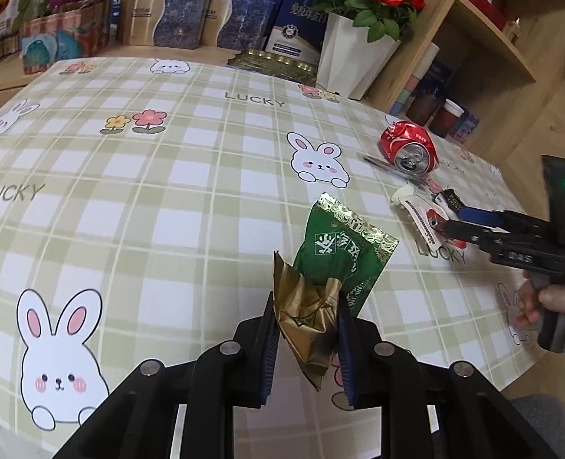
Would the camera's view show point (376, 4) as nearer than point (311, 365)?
No

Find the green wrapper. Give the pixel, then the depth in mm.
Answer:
(338, 258), 129 mm

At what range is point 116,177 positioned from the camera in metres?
0.20

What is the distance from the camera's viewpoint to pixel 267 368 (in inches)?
3.04

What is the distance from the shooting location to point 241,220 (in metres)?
0.21

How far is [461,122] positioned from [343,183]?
2.305 ft

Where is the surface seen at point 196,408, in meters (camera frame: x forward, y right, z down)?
(0.053, -0.023, 0.044)

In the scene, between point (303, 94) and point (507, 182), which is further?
point (507, 182)

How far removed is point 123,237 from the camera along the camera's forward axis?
17.1cm

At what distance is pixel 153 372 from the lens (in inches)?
2.55

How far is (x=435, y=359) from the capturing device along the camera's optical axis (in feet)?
0.59

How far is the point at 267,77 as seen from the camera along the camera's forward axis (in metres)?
0.44

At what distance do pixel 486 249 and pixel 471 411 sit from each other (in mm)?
207

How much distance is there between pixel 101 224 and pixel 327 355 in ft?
0.59

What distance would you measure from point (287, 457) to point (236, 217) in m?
0.18

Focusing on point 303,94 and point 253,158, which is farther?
point 303,94

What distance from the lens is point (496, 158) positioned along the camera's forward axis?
65.2 centimetres

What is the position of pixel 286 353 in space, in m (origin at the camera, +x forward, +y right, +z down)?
(0.157, 0.001, 0.079)
